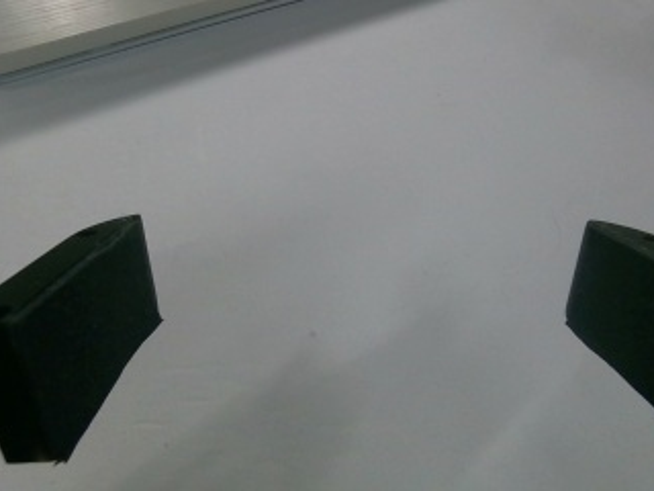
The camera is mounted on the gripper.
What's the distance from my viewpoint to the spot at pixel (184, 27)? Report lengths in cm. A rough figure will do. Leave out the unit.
26
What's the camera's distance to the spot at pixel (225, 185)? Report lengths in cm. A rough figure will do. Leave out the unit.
19
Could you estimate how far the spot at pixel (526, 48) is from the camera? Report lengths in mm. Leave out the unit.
279
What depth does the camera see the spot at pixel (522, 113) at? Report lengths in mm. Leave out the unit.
237
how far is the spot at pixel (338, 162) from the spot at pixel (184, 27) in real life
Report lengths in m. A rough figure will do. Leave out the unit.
0.13
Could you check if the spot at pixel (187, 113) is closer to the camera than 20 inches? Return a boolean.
True
